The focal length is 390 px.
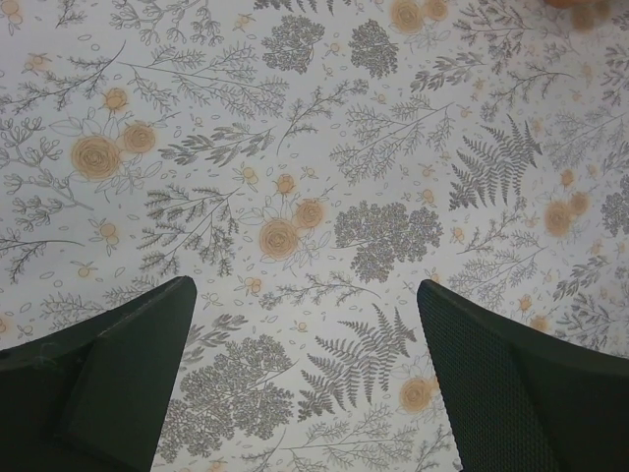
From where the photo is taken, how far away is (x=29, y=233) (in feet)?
1.075

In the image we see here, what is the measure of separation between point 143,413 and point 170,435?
11.85 inches

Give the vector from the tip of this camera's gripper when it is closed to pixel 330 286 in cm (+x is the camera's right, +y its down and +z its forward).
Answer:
(2.6, 3.1, 25.6)

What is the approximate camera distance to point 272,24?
38.5 cm

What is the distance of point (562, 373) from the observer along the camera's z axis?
6.5 cm

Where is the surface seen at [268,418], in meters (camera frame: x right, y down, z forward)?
(-0.038, 0.181, 0.388)

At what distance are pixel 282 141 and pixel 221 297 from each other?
16.6cm

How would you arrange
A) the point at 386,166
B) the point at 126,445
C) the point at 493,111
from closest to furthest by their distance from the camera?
the point at 126,445 → the point at 386,166 → the point at 493,111

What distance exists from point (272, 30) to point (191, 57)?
0.087m

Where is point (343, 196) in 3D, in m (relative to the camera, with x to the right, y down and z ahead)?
(0.039, -0.046, 0.408)

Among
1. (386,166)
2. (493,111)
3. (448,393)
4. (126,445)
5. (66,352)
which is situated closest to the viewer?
(66,352)

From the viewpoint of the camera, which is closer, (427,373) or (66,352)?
(66,352)

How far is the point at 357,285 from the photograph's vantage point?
1.356ft

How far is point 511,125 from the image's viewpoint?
0.469 m

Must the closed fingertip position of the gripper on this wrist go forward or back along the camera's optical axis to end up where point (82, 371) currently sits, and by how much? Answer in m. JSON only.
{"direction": "back", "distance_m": 0.071}

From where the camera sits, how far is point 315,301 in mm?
400

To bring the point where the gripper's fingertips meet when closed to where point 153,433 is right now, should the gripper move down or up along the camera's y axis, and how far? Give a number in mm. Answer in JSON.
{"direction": "down", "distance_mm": 40}

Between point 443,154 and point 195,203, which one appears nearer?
point 195,203

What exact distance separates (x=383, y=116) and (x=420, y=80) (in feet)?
0.210

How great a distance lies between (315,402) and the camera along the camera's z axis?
1.317 ft

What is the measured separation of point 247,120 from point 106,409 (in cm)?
33.1

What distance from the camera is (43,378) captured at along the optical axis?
0.066 metres

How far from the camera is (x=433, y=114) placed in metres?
0.438

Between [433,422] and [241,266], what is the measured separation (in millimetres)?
288

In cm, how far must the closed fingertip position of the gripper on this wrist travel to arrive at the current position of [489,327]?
7.2

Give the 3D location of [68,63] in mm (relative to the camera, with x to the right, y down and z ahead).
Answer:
(-210, -155, 334)

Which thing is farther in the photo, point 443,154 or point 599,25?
point 599,25
